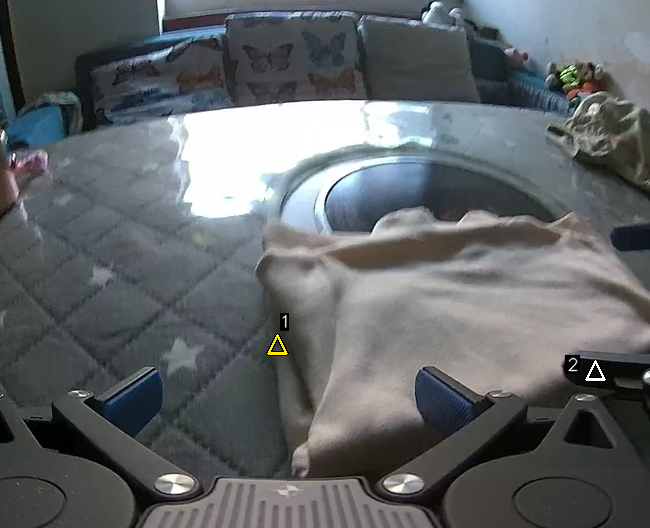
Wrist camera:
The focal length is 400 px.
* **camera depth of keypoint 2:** 14.1 cm
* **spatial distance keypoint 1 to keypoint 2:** 15.7 cm
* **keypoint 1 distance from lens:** 19.5 cm
